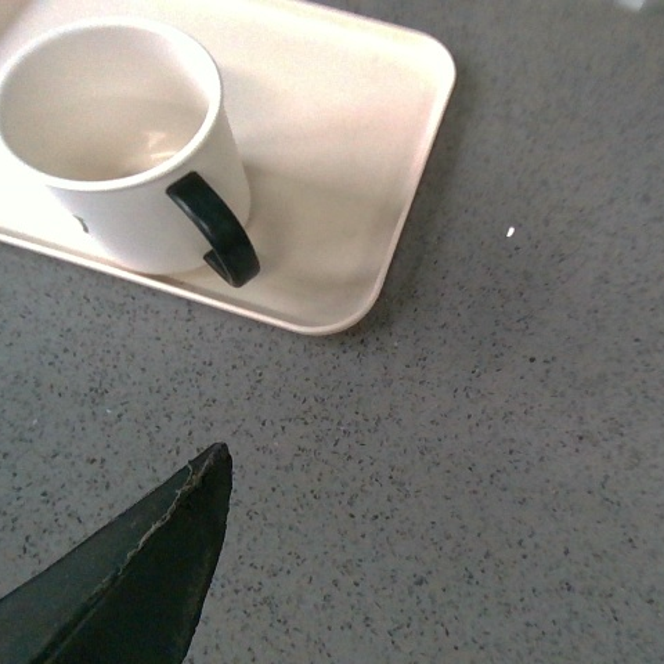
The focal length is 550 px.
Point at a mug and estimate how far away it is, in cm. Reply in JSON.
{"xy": [108, 107], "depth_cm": 26.5}
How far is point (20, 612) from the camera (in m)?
0.061
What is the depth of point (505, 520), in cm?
26.3
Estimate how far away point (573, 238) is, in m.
0.327
